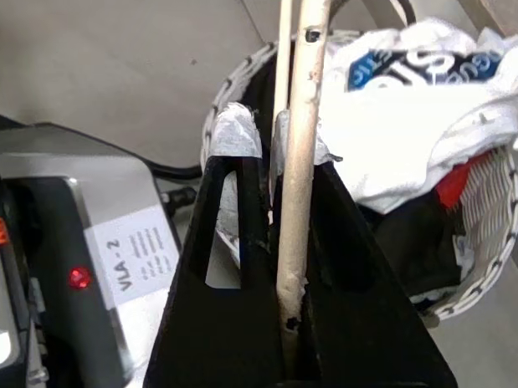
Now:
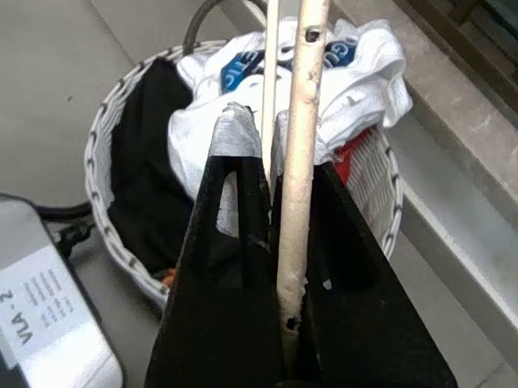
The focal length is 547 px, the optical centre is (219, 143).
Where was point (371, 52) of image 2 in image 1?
[516, 70]
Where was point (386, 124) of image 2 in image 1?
[516, 146]
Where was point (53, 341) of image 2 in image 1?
[148, 293]
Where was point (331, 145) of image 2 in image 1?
[453, 160]
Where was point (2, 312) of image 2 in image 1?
[108, 258]
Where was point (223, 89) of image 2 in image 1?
[350, 85]
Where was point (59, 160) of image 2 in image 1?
[178, 122]
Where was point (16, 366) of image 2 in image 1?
[113, 308]
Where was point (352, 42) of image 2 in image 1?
[496, 56]
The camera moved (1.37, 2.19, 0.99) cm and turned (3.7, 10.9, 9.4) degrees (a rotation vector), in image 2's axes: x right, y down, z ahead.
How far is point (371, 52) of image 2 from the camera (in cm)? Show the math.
Same point in image 1: (516, 70)
Lens distortion: small
Without the rotation = (516, 70) rotated by (-3.7, -10.9, -9.4) degrees = (380, 74)
Disparity in y = 74 - 52 = 22 px
Pixels from centre = 74 - 143 = -69 px
Depth = (focal length × move down - pixels from centre × move ahead) / disparity = (547 × 2.19 - (-69) × 0.99) / 22 = (1197.93 - (-68.31)) / 22 = 1266.24 / 22 = 57.6 cm
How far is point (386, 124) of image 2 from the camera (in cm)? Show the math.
Same point in image 1: (516, 146)
Lens distortion: small
Without the rotation = (516, 146) rotated by (-3.7, -10.9, -9.4) degrees = (392, 143)
Disparity in y = 143 - 124 = 19 px
Pixels from centre = 143 - 143 = 0 px
Depth = (focal length × move down - pixels from centre × move ahead) / disparity = (547 × 2.19 - 0 × 0.99) / 19 = (1197.93 - 0) / 19 = 1197.93 / 19 = 63.0 cm
